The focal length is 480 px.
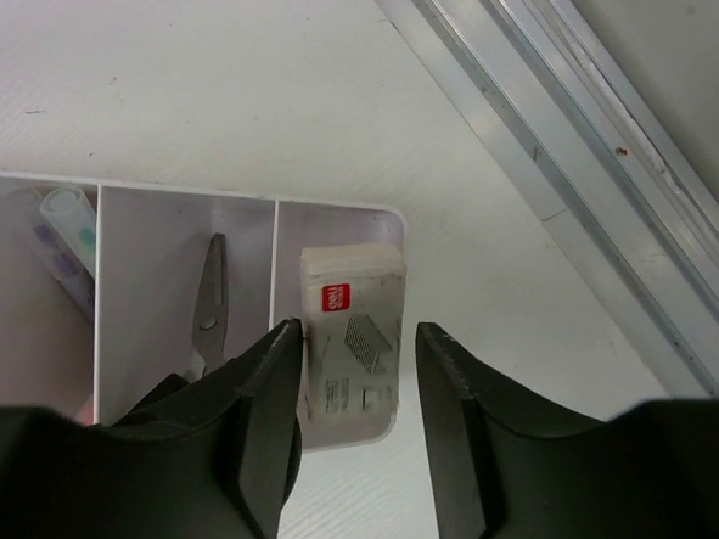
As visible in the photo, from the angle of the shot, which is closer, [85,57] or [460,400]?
[460,400]

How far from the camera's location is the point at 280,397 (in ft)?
0.393

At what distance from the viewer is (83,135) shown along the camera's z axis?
250mm

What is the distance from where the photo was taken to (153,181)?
25.2cm

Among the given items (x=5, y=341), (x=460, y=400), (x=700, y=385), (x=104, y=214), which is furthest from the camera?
(x=700, y=385)

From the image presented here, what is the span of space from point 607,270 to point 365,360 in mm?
184

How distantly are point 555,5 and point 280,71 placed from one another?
162 millimetres

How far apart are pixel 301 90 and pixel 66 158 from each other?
0.130 meters

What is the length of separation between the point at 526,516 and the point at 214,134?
0.237 meters

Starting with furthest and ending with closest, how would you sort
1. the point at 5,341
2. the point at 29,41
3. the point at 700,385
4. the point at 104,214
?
the point at 700,385 > the point at 29,41 > the point at 5,341 > the point at 104,214

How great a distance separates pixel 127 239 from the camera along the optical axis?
0.153 meters

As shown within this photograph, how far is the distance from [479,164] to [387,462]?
0.170 meters

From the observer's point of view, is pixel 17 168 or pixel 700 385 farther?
pixel 700 385

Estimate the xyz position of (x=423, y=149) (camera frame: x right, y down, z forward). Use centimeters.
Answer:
(3.4, -6.4, 25.3)

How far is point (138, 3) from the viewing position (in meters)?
0.245

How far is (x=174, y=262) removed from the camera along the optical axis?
0.631 feet

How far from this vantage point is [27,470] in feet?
0.118

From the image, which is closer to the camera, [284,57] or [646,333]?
[284,57]

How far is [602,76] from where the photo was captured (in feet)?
0.896

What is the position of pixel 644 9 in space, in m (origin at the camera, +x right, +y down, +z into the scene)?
(0.154, -0.141, 0.256)

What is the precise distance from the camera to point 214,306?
204 mm

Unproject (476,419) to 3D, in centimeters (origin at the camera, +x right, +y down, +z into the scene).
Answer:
(1.9, 2.4, 7.8)

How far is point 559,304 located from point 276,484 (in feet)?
0.643
